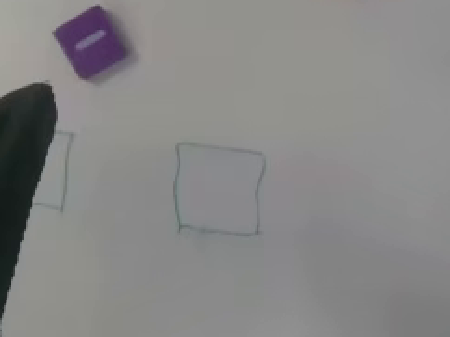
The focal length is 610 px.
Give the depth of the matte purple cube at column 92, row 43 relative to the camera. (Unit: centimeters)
32.5 centimeters.
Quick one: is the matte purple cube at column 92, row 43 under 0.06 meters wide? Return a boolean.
True
